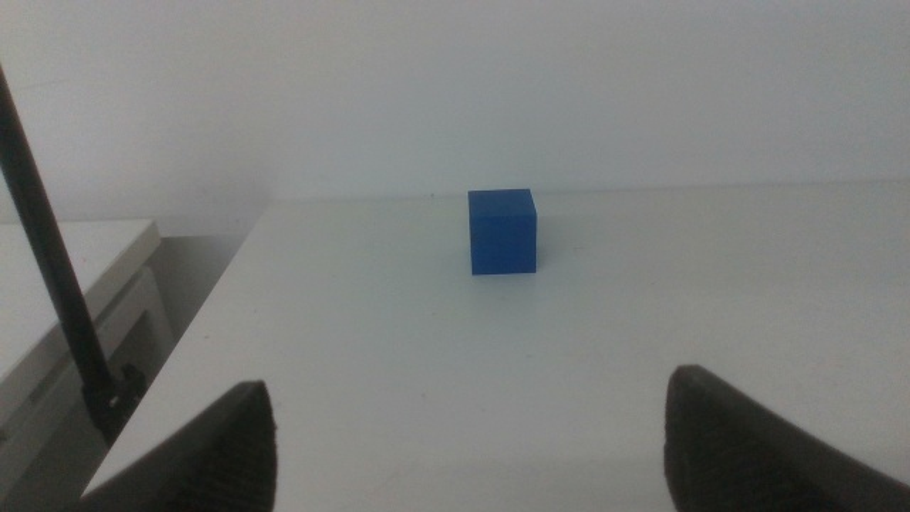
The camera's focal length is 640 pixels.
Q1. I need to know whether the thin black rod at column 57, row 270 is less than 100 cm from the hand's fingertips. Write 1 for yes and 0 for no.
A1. 1

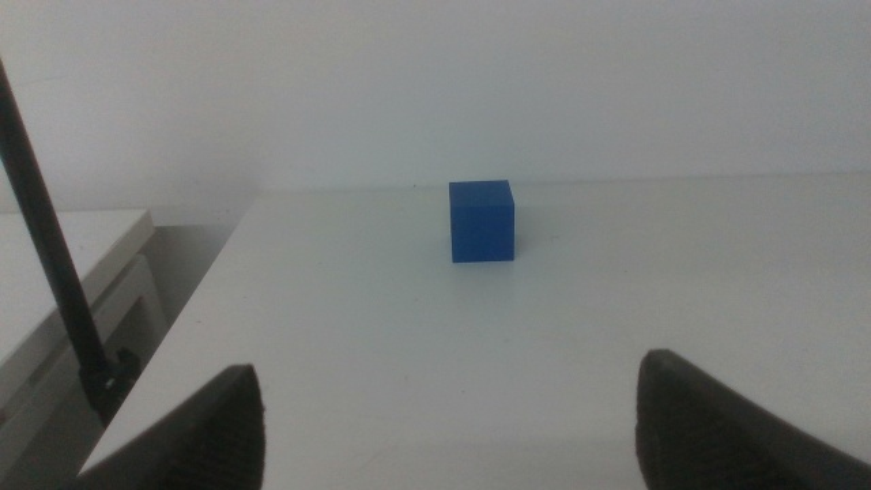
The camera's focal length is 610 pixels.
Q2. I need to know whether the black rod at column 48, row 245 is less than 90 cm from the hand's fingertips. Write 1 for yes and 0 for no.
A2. 1

